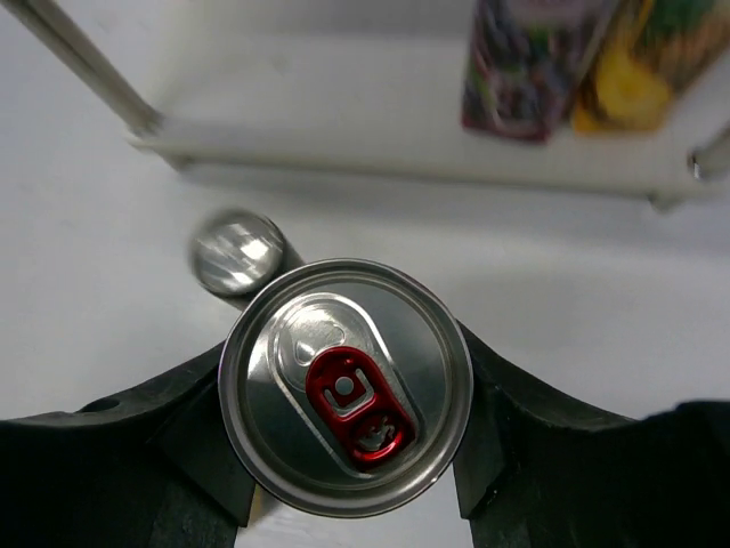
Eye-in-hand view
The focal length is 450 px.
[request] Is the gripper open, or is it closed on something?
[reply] Closed on a can
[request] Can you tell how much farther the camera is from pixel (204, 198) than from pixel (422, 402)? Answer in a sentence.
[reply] Pixel (204, 198) is 13.0 inches farther back.
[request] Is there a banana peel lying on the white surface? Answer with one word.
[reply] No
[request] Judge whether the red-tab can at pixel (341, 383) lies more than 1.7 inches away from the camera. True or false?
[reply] True.
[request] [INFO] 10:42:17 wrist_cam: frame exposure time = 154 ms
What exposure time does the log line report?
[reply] 154 ms
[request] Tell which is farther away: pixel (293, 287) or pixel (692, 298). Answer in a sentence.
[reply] Pixel (692, 298) lies farther out.
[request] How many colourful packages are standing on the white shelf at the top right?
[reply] There are two colourful packages on the shelf.
